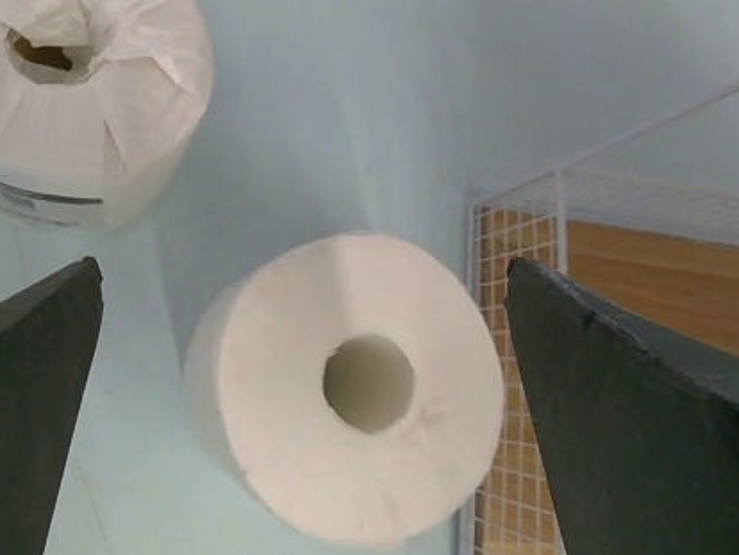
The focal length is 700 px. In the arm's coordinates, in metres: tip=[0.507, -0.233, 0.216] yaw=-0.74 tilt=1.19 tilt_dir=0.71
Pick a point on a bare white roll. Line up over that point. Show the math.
Bare white roll: at (345, 373)
Going straight down, the gripper lands at: (220, 321)
Error right in the image ≈ 0.052 m
Error up in the image ≈ -0.017 m
Image right, in the arm's axes = (cos(yaw), sin(yaw)) = (cos(-0.74), sin(-0.74)) = (0.738, -0.674)
Image up, in the arm's axes = (-sin(yaw), cos(yaw)) = (0.674, 0.738)
Move = error right · image right + error up · image up = 0.052 · (0.738, -0.674) + (-0.017) · (0.674, 0.738) = (0.027, -0.048) m
New position = tip + move = (0.507, -0.233) + (0.027, -0.048) = (0.534, -0.281) m
Length of the move = √(0.027² + (-0.048)²) = 0.055 m
Already lined up (within 0.02 m)? 0.055 ≥ 0.02, so no
